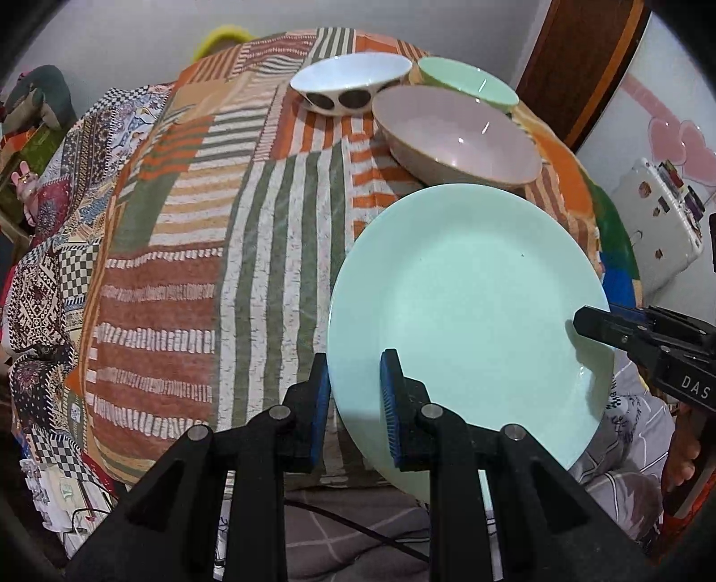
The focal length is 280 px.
Of the spot at (423, 456) and the spot at (379, 259), the one with the larger depth is the spot at (379, 259).
The z-distance from the camera to the spot at (156, 407) is fifteen centimetres.
Going straight from the spot at (235, 185) to the spot at (542, 302) covers twenty-seven centimetres.
The image puts the spot at (542, 302) at a depth of fourteen centimetres.
The spot at (235, 185) is at a depth of twenty-three centimetres.
From the spot at (151, 172) to the spot at (379, 259) it is thirty-one centimetres.
The spot at (423, 456) and the spot at (308, 331) sit about thirteen centimetres from each other.
From the viewpoint of this photo, the spot at (308, 331) is eighteen centimetres away.
